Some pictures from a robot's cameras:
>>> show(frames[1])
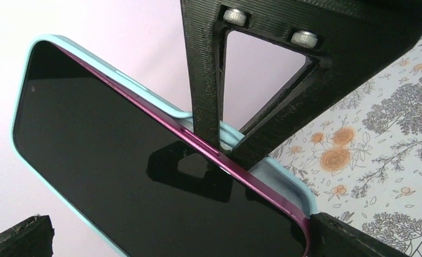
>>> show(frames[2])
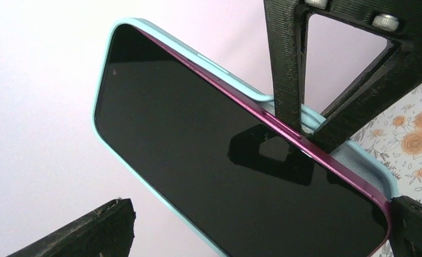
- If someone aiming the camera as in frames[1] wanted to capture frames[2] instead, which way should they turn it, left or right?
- left
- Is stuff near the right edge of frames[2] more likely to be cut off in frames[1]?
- no
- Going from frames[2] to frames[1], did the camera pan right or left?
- right
